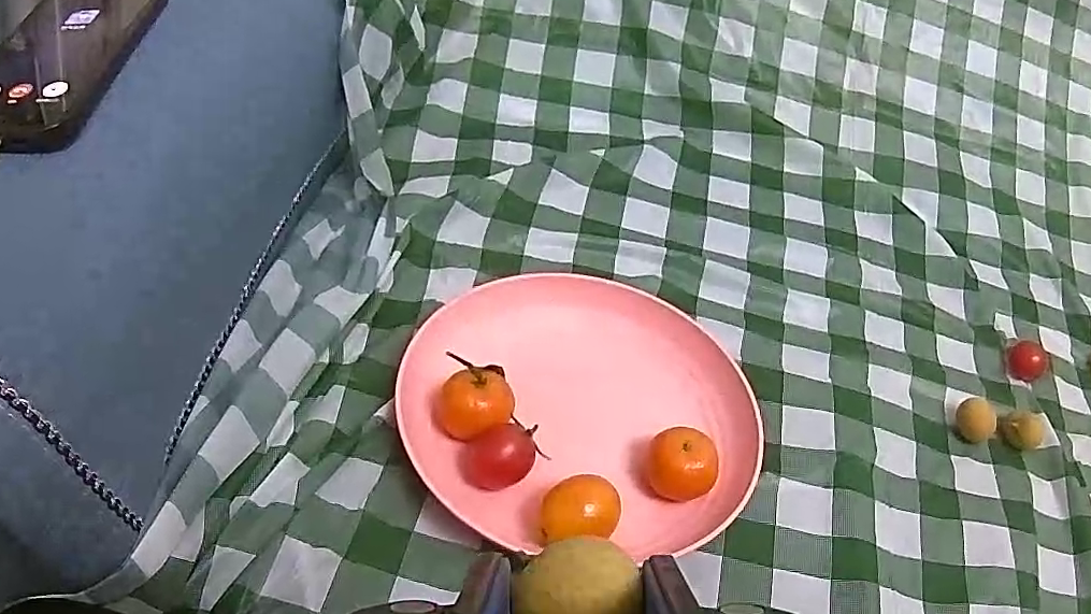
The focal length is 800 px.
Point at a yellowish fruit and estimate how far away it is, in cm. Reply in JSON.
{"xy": [1028, 430], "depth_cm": 47.9}
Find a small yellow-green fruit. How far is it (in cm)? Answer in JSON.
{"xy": [579, 590], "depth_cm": 13.1}
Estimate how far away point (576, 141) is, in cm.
62.0
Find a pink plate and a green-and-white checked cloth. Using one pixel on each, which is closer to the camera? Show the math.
Pink plate: pixel (609, 367), depth ~ 46.5 cm
Green-and-white checked cloth: pixel (789, 8), depth ~ 64.1 cm
Depths: 46.5 < 64.1
Closer: pink plate
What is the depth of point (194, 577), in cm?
31.6
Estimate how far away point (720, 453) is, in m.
0.432
